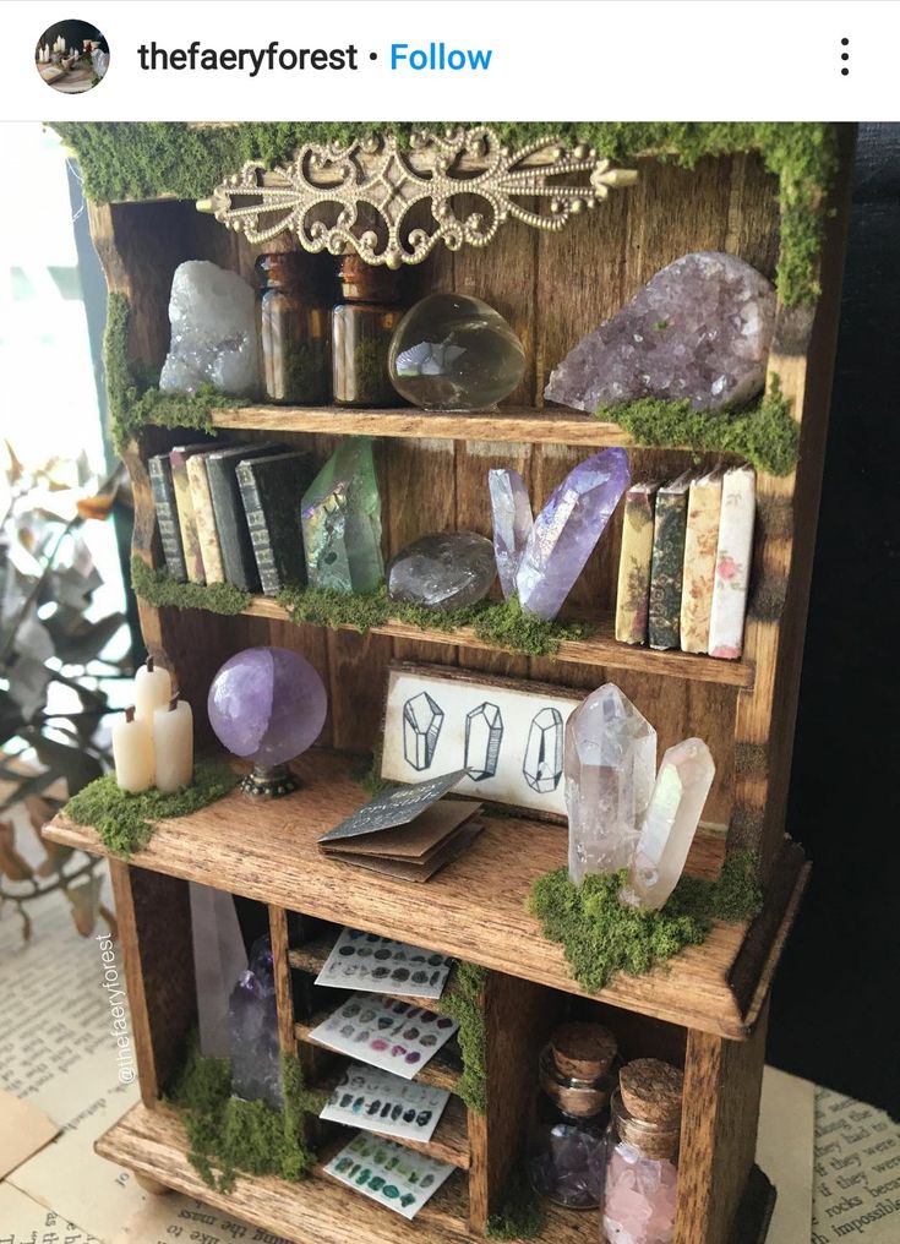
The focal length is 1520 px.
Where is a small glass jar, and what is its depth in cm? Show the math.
Position in the image: (572, 1116)
Opposite edges: (563, 1204), (582, 1024)
Size in pixels = √((582 − 563)² + (1204 − 1024)²) = 181 px
Actual size ≈ 2.7 cm
Distance = focal length × actual size ÷ size in pixels = 1520 × 2.7 ÷ 181 = 22.7 cm
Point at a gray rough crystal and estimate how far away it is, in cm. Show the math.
Position in the image: (676, 340)
Opposite edges: (546, 396), (773, 299)
Size in pixels = √((773 − 546)² + (396 − 299)²) = 247 px
Actual size ≈ 3.2 cm
Distance = focal length × actual size ÷ size in pixels = 1520 × 3.2 ÷ 247 = 19.7 cm
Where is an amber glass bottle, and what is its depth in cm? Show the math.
Position in the image: (292, 333)
Opposite edges: (281, 252), (301, 404)
Size in pixels = √((301 − 281)² + (404 − 252)²) = 153 px
Actual size ≈ 2.3 cm
Distance = focal length × actual size ÷ size in pixels = 1520 × 2.3 ÷ 153 = 22.8 cm
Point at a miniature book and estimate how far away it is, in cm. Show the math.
Position in the image: (732, 561)
Opposite edges: (725, 655), (742, 467)
Size in pixels = √((742 − 725)² + (655 − 467)²) = 189 px
Actual size ≈ 2.4 cm
Distance = focal length × actual size ÷ size in pixels = 1520 × 2.4 ÷ 189 = 19.3 cm
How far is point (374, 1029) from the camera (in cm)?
23.4
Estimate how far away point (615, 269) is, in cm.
21.5
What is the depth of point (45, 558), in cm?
29.9
